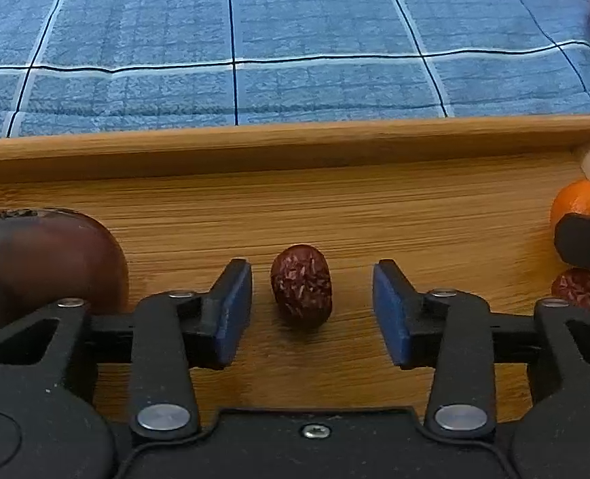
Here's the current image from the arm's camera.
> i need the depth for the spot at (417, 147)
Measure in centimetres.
21.0 centimetres.
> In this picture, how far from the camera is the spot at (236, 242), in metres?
0.187 metres.
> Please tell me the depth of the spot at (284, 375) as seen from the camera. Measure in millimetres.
163 millimetres.
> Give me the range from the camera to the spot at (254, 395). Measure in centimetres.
15.9 centimetres.
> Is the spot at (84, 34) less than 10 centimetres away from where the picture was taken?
No.
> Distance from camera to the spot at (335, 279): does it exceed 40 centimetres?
No.
